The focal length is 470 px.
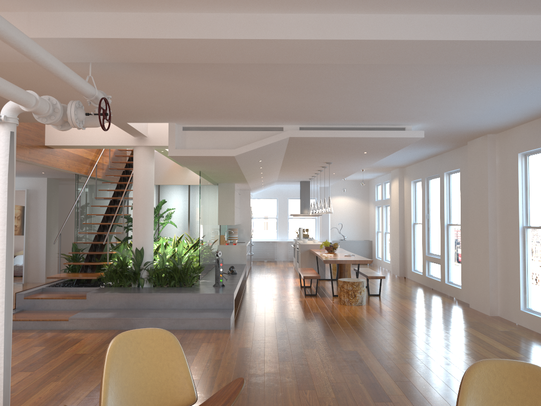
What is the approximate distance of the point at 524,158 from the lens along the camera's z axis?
21.0ft

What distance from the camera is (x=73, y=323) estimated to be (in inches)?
238

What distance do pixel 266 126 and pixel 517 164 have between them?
348 centimetres

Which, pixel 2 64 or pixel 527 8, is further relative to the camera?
pixel 2 64

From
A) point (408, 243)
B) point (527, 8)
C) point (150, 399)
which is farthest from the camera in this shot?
point (408, 243)

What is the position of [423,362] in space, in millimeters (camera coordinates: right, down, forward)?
(1527, 1595, 4677)

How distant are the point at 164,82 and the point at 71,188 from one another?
8.49 meters

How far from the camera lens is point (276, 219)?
53.3 ft

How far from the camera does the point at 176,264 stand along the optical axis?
738 cm

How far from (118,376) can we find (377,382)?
92.8 inches

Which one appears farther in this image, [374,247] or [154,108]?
[374,247]

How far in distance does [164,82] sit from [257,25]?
61.9 inches

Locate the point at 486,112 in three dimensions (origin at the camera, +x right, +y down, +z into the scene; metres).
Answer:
(2.57, -1.08, 5.58)

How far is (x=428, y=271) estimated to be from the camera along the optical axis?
1008 cm

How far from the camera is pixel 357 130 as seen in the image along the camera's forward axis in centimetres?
626

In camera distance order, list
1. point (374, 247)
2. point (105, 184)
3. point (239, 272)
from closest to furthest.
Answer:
point (239, 272) < point (105, 184) < point (374, 247)

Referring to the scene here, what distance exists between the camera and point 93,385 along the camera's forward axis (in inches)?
159

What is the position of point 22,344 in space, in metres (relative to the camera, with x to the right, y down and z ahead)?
(-2.82, 1.61, 5.34)

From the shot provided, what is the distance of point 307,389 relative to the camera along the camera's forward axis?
12.9ft

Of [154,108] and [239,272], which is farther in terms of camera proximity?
[239,272]

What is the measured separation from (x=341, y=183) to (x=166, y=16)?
12.9 meters

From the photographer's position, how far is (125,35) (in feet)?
10.2

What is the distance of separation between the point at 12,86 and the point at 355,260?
254 inches
